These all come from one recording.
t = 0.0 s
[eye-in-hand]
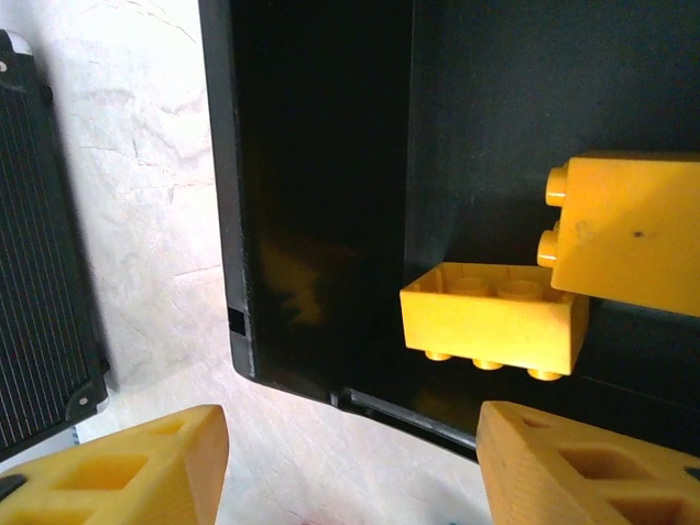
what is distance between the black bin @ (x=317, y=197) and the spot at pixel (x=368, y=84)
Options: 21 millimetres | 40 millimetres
40 millimetres

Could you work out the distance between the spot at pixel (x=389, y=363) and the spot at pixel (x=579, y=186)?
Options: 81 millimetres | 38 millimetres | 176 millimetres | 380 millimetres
81 millimetres

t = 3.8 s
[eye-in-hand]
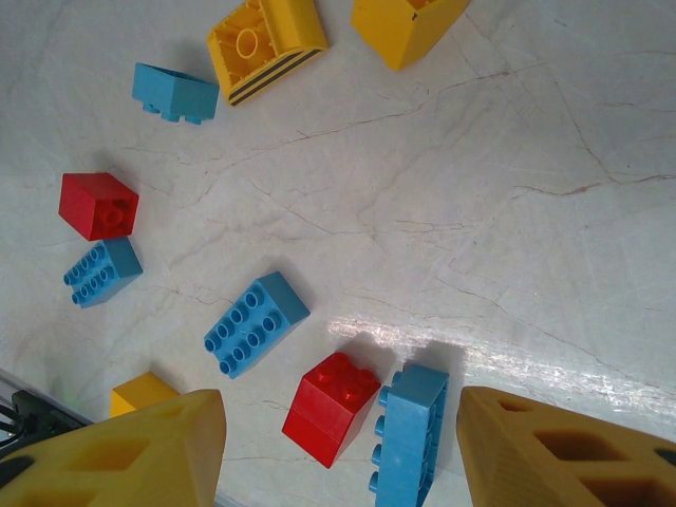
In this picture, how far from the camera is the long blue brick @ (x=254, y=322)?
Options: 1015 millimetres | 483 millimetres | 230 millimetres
230 millimetres

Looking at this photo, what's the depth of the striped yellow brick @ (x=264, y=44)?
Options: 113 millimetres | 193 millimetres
193 millimetres

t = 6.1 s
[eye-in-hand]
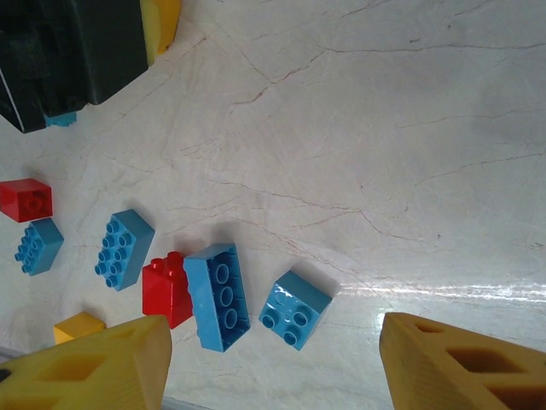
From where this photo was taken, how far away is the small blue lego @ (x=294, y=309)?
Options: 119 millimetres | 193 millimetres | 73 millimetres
193 millimetres

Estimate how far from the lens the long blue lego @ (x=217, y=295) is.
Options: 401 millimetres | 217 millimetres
217 millimetres

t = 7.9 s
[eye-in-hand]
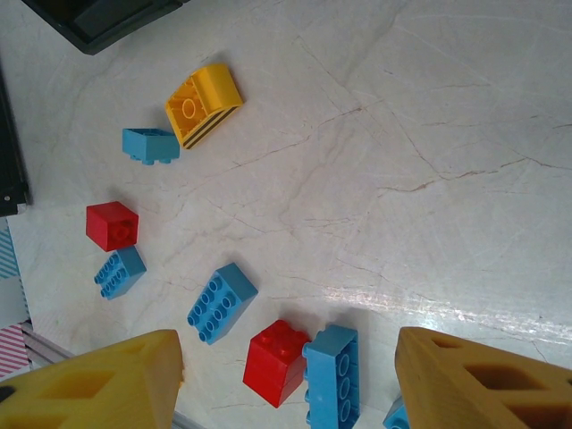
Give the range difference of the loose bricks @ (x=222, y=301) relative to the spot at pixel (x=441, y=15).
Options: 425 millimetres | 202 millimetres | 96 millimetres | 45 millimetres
96 millimetres

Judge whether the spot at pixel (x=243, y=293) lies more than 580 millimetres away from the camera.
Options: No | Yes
No

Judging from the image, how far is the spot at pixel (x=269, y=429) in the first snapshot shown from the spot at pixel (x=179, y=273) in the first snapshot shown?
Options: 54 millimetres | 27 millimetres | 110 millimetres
110 millimetres

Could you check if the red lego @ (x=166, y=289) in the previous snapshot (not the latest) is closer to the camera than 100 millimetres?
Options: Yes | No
No

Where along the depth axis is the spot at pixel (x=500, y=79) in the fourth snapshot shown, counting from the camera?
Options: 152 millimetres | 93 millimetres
152 millimetres

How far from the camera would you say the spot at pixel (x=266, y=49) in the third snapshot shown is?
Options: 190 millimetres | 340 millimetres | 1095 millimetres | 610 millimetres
190 millimetres

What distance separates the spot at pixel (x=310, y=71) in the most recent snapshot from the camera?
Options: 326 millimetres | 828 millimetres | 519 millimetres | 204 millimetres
204 millimetres

